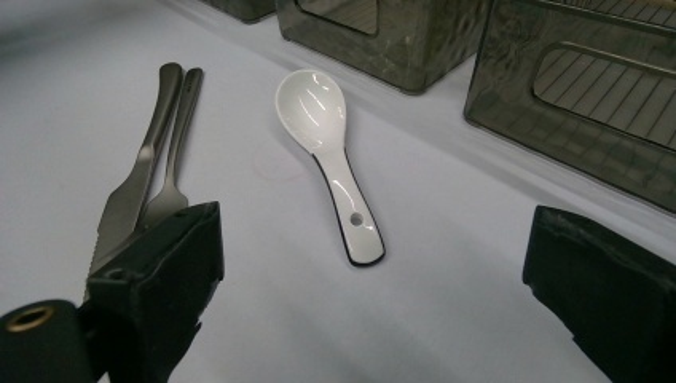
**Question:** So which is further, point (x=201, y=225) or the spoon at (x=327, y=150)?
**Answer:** The spoon at (x=327, y=150).

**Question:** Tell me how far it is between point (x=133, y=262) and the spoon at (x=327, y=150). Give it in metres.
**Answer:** 0.146 m.

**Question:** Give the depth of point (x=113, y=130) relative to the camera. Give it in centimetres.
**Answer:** 23.5 cm.

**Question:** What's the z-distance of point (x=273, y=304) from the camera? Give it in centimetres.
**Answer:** 14.8 cm.

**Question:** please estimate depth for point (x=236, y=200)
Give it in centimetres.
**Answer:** 18.7 cm.

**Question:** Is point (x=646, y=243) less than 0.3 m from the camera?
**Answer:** Yep.

